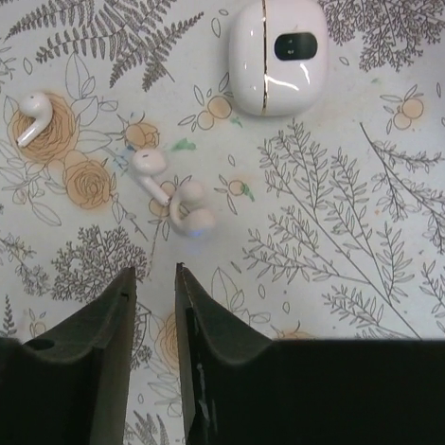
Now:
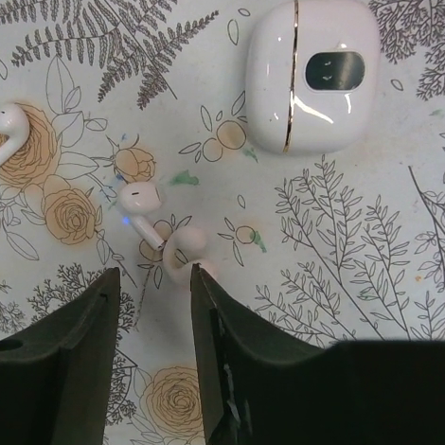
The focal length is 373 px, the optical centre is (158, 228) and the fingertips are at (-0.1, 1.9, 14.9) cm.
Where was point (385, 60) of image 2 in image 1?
[333, 43]
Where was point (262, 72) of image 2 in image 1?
[241, 52]
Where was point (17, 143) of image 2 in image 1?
[42, 124]
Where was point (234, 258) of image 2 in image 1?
[228, 208]
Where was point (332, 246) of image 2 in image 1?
[307, 191]
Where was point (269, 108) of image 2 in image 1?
[249, 79]
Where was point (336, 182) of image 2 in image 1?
[305, 139]
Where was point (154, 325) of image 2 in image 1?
[164, 273]
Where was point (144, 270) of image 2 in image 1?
[153, 225]
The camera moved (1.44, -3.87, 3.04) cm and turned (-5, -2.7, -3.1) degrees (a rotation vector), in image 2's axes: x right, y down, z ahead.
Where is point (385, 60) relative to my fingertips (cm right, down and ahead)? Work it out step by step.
Match in image 1: (333, 43)
Lens distortion: small
With the camera's turn undone = (333, 43) rotated by (5, 2.7, 3.1) degrees = (376, 6)
Shift in y = 6 - 60 = -54 px
Pixels from centre = 6 - 228 = -222 px
Depth = (focal length * move down - pixels from centre * move ahead) / shift = (373 * (-3.87) - (-222) * 3.04) / (-54) = (-1443.51 - (-674.88)) / (-54) = -768.63 / (-54) = 14.2 cm
Right of the camera ≈ 8.8 cm
Down from the camera ≈ -6.5 cm
From the fingertips = (right, down, depth) - fingertips = (8.8, -6.5, 14.2) - (-0.1, 1.9, 14.9) = (8.9, -8.4, -0.7) cm
Between the fingers? no
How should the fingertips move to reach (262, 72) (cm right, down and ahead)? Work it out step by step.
Match in image 1: (241, 52)
Lens distortion: small
With the camera's turn undone = (241, 52) rotated by (5, 2.7, 3.1) degrees = (275, 13)
Shift in y = 13 - 72 = -59 px
Pixels from centre = 13 - 228 = -215 px
Depth = (focal length * move down - pixels from centre * move ahead) / shift = (373 * (-3.87) - (-215) * 3.04) / (-59) = (-1443.51 - (-653.6)) / (-59) = -789.91 / (-59) = 13.4 cm
Right of the camera = (x - centre x) * depth / focal length = (262 - 158) * 13.4 / 373 = 3.7 cm
Down from the camera = (y - centre y) * depth / focal length = (72 - 228) * 13.4 / 373 = -5.6 cm
From the fingertips = (right, down, depth) - fingertips = (3.7, -5.6, 13.4) - (-0.1, 1.9, 14.9) = (3.8, -7.5, -1.5) cm
Between the fingers? no
